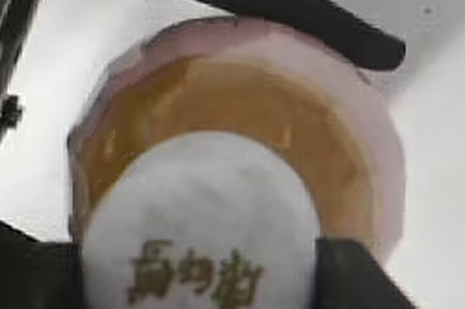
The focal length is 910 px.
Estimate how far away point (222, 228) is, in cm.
11.0
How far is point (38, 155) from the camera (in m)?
0.344
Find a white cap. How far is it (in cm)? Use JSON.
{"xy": [198, 246], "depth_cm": 10.9}
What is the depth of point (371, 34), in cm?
17.8
